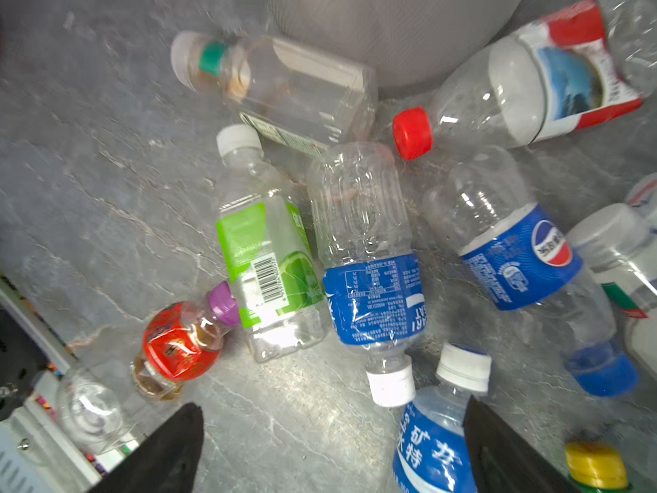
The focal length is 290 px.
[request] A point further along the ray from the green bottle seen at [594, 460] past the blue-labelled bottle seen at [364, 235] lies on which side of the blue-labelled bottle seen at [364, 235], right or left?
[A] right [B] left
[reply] [B] left
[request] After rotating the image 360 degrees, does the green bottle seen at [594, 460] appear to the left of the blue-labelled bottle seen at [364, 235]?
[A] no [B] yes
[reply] [A] no
